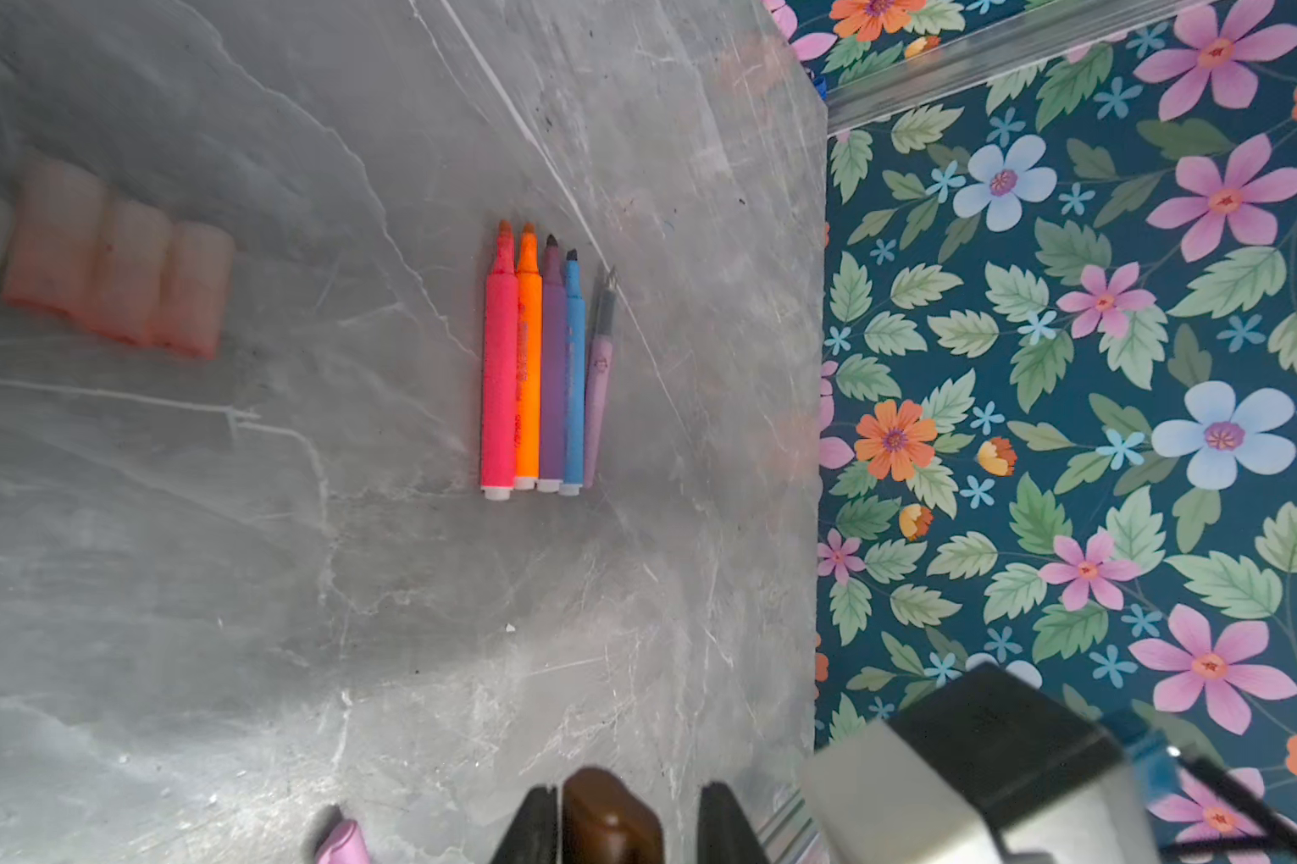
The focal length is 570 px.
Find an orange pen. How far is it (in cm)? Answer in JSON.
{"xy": [528, 377], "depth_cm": 27.7}
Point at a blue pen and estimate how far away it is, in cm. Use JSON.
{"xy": [573, 268], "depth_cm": 30.6}
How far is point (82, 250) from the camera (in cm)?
15.2
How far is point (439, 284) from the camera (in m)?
0.252
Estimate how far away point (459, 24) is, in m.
0.259
